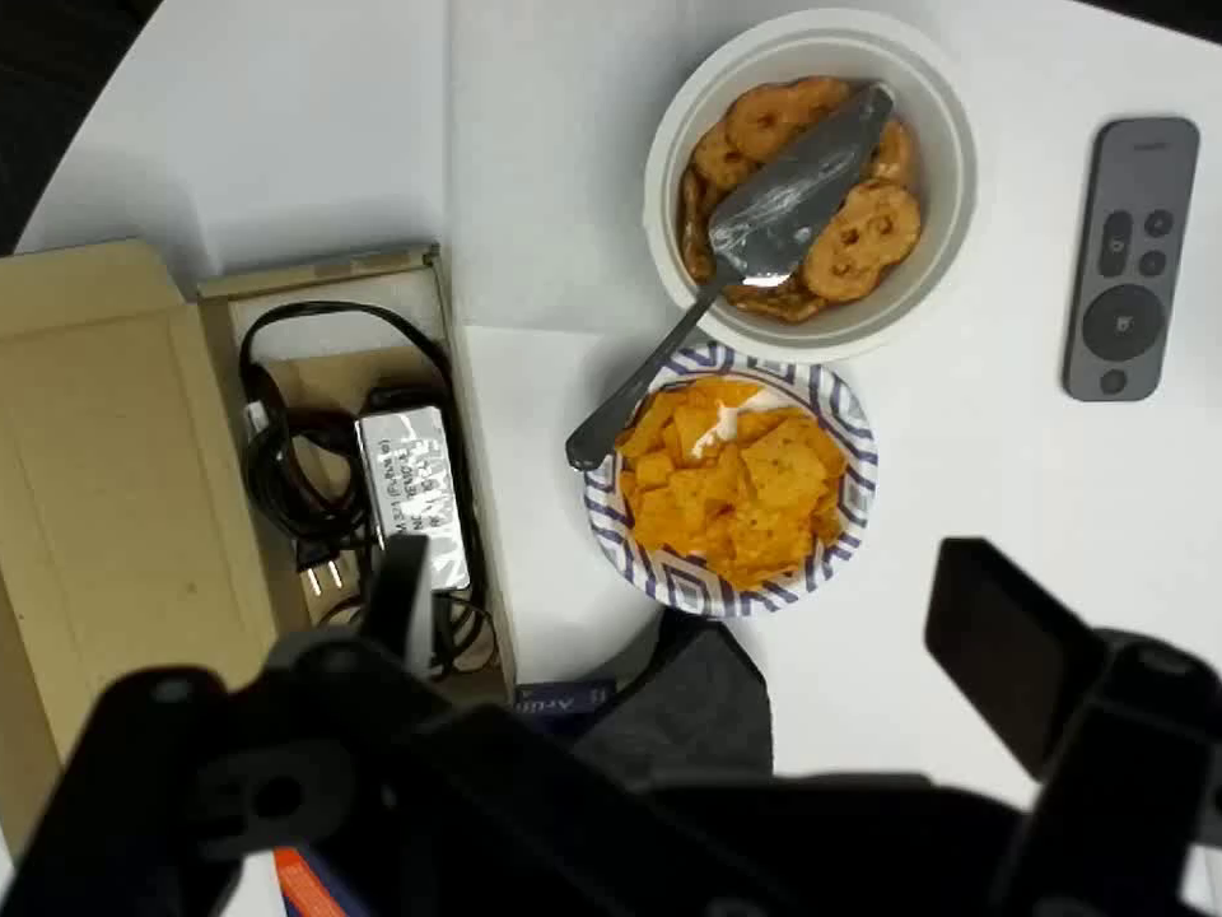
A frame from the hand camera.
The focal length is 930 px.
Which one is more in the foreground, the paper bowl seen at column 671, row 575 or the white bowl seen at column 857, row 46?
the white bowl
I'd like the real length of the remote seen at column 1146, row 150, please.
13.9 cm
More than 10 cm wide: is that true of the remote seen at column 1146, row 150? (yes/no)
no
